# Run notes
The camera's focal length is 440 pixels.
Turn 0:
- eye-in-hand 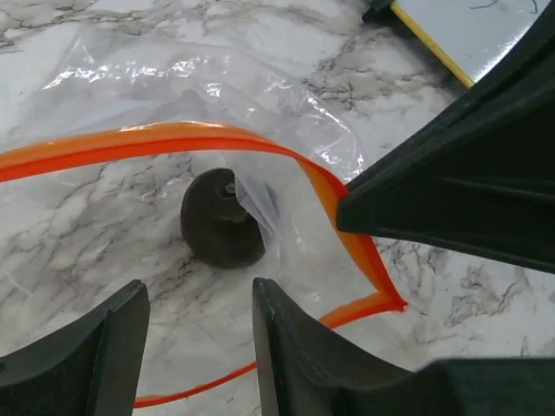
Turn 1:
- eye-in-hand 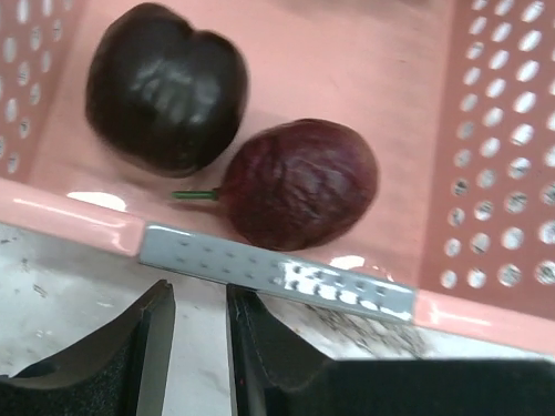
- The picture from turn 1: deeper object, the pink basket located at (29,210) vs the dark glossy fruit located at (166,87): the dark glossy fruit
